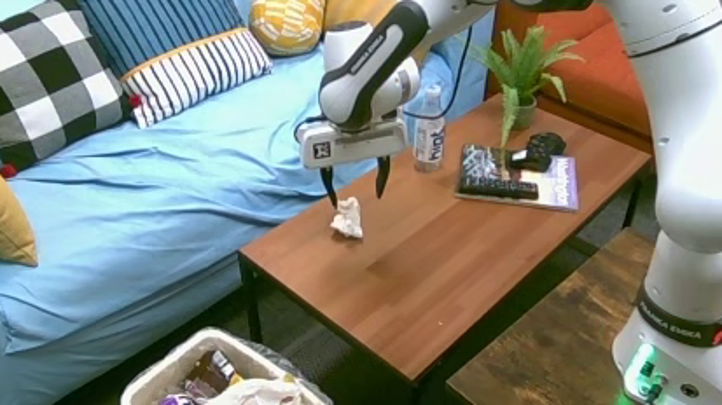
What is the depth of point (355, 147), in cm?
125.0
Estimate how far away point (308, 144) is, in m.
1.217
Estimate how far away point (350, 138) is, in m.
1.241
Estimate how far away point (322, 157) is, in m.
1.239
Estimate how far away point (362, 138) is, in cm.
124.8
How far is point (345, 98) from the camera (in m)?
1.039
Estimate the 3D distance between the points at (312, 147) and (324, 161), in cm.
3.8
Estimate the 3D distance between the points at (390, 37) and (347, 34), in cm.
17.8
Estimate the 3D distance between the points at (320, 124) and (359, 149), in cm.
8.5
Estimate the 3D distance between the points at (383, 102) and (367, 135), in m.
0.183
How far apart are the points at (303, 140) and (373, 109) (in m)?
0.205
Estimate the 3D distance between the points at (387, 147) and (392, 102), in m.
0.190
